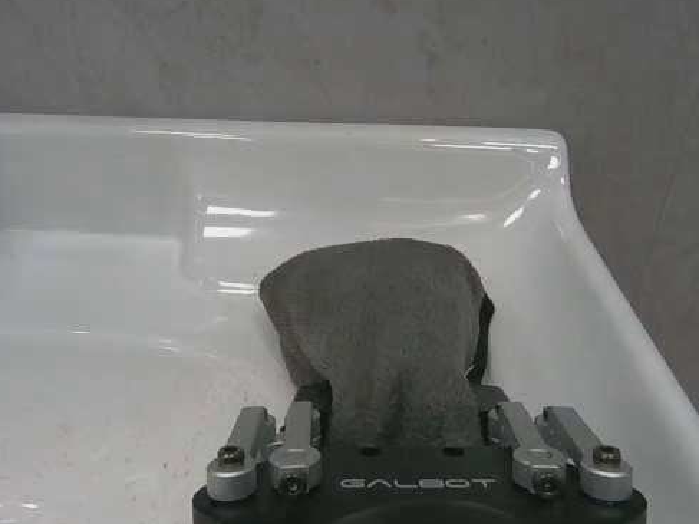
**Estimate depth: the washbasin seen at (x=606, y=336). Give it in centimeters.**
Approximately 22.3 cm.

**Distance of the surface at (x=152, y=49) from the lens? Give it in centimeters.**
Estimated at 32.9 cm.

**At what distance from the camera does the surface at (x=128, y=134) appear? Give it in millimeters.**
It's roughly 336 mm from the lens.

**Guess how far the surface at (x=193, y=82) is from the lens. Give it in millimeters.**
337 mm.

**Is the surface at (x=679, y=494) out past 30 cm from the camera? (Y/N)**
N.

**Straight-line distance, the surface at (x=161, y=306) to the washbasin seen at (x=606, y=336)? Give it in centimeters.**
Straight line: 22.2 cm.

